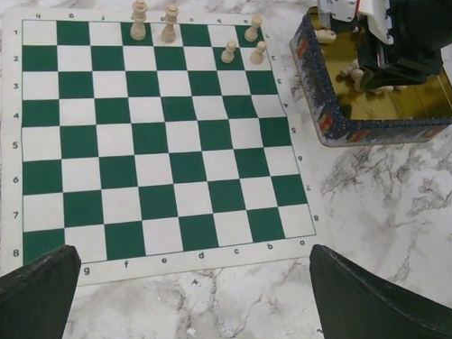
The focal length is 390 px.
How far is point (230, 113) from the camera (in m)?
0.462
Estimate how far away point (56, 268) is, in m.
0.126
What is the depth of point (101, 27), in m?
0.470
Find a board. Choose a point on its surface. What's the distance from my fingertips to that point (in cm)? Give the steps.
Where the fingertips would meet: at (193, 254), depth ≈ 14.9 cm
Board: at (156, 177), depth ≈ 41.3 cm
Forward = object depth - fingertip depth = 41.3 - 14.9 = 26.4 cm
Right of the fingertips ≈ -5.2 cm
Down from the fingertips ≈ -4.8 cm
Total distance = √(forward² + right² + down²) = √(26.4² + (-5.2)² + (-4.8)²) = 27.3 cm
